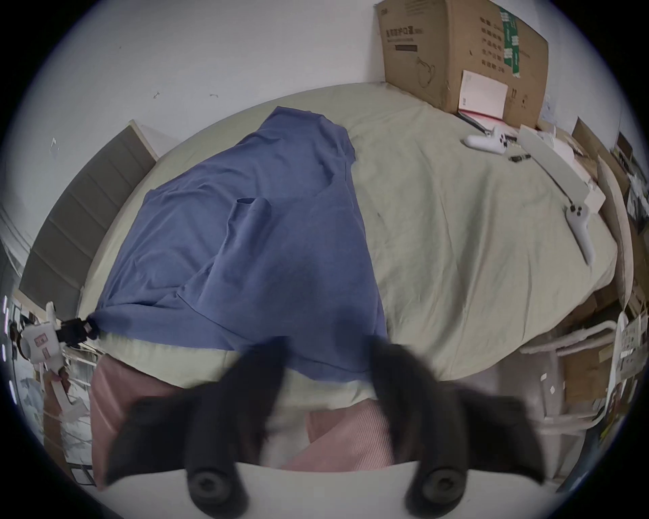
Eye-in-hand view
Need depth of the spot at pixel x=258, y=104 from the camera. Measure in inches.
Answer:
30.6in
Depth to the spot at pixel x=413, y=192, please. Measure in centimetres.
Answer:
23.1cm
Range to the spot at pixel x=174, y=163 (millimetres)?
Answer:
570mm
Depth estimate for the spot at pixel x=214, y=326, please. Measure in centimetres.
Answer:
16.9cm
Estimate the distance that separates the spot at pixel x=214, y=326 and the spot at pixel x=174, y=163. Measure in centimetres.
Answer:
80.2cm
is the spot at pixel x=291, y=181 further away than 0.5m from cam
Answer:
no
